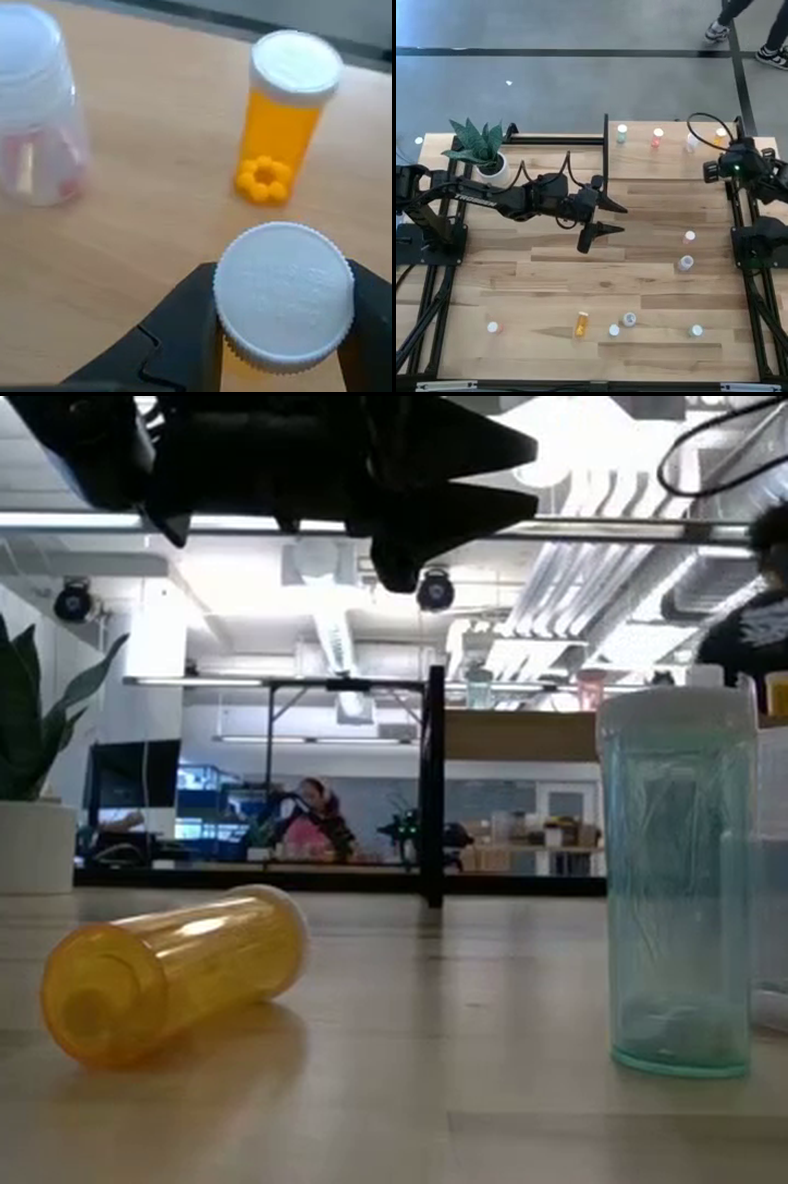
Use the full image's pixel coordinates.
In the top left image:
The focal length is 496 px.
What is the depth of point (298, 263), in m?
0.094
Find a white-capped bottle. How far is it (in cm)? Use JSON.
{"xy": [284, 293], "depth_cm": 9.1}
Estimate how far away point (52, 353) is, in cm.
14.6
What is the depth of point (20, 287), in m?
0.156
